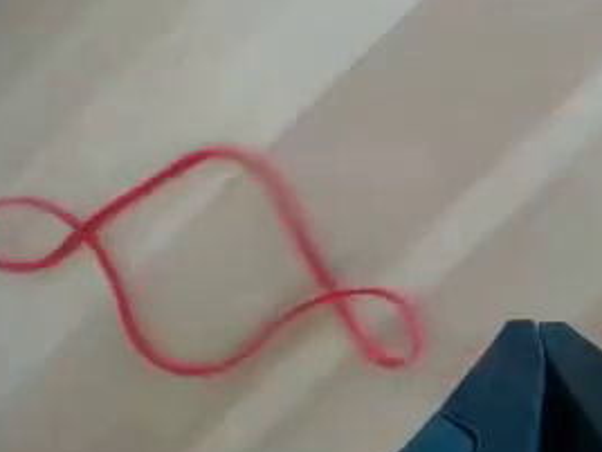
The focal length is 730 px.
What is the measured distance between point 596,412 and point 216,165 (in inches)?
5.79

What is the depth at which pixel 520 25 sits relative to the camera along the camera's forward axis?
0.595 feet

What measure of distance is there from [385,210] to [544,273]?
0.044 meters

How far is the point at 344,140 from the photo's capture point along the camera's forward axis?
0.194 m

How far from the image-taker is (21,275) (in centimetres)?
21.9

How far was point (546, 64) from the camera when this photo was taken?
179 millimetres

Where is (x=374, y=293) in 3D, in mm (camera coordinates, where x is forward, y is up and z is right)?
(190, -18, 20)

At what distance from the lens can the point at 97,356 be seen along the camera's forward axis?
0.694 feet

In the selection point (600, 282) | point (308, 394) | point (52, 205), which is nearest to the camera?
point (600, 282)

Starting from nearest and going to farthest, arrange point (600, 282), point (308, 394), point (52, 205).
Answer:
point (600, 282) < point (308, 394) < point (52, 205)

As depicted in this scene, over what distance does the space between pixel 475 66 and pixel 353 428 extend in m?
0.099

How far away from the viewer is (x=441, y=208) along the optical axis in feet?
0.609

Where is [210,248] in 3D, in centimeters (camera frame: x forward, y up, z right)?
(20.3, -0.6, -2.3)

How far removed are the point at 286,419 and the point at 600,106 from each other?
0.115 metres

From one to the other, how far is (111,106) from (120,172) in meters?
0.018

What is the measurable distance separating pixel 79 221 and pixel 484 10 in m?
0.123

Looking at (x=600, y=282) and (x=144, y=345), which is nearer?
(x=600, y=282)

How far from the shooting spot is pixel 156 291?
0.207m

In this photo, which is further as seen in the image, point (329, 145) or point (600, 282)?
point (329, 145)

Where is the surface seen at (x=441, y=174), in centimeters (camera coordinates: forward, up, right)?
(18.6, 1.3, 3.7)

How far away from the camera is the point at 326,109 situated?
0.642 feet

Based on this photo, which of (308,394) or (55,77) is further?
(55,77)

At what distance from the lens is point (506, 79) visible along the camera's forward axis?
7.17 inches
